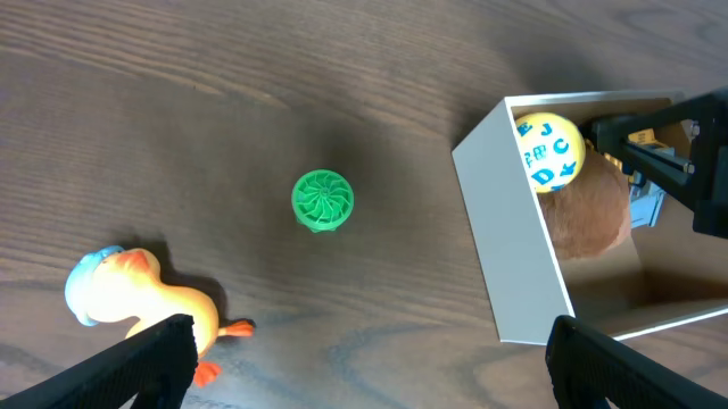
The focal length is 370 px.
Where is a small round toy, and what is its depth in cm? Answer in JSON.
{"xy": [549, 136], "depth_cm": 28.6}
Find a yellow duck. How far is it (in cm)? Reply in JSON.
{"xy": [117, 290], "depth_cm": 24.2}
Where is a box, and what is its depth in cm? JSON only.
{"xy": [651, 288], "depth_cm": 37.4}
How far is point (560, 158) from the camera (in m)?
0.287
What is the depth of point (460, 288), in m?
0.337
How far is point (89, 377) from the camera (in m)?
0.063
